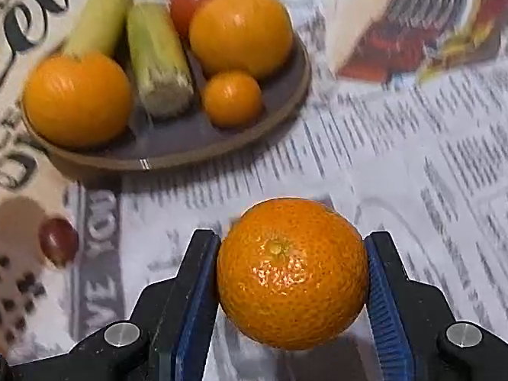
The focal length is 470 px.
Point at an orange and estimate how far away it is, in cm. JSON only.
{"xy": [290, 261], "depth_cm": 9.9}
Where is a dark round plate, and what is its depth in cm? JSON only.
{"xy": [150, 144], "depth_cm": 26.5}
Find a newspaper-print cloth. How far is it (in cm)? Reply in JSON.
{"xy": [468, 120], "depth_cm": 26.8}
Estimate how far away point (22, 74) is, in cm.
33.8
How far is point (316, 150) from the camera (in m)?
0.265
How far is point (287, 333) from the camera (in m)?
0.097
